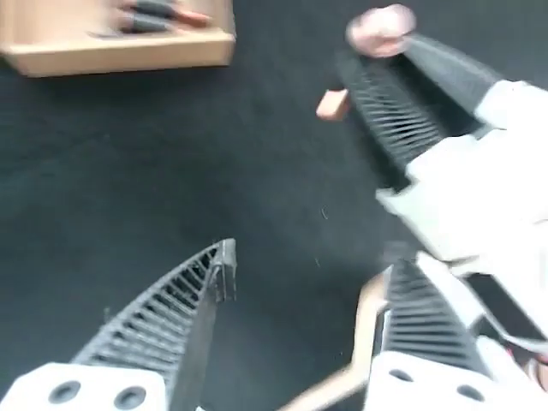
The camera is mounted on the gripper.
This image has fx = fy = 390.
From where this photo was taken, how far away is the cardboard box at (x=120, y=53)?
~31.1 centimetres

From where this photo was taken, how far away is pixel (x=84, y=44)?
~29.9 centimetres

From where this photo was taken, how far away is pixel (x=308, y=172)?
~34.3 centimetres

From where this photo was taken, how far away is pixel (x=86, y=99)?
~31.6 centimetres

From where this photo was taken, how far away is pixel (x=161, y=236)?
~30.8 centimetres

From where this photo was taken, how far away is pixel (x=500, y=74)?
~40.8 centimetres

